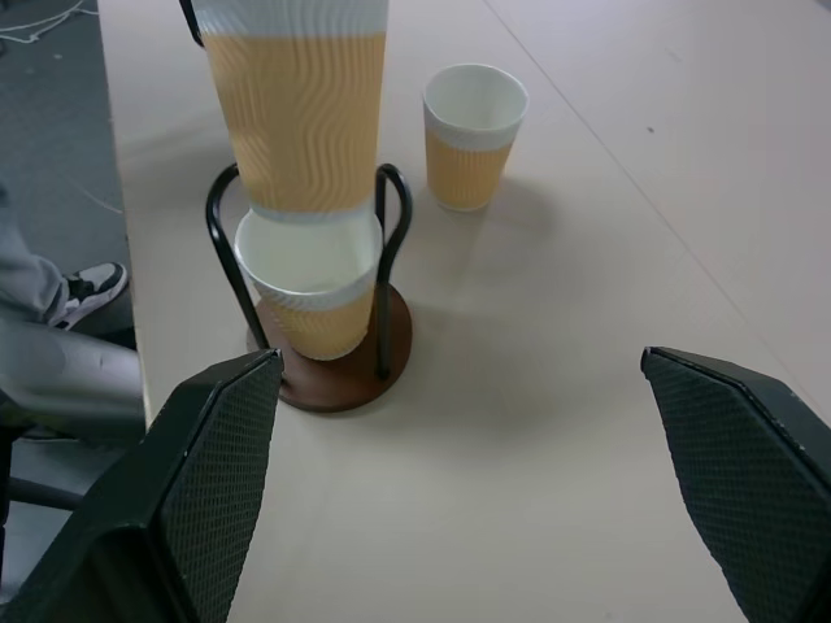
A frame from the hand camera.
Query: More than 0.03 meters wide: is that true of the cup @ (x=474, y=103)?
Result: Yes.
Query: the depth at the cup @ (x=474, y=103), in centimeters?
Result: Approximately 36.9 centimeters.
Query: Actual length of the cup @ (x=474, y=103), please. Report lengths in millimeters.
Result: Approximately 100 millimeters.
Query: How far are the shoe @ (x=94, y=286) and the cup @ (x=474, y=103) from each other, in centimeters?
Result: Approximately 108.3 centimeters.
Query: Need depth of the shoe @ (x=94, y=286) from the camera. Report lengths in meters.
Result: Approximately 1.139 meters.
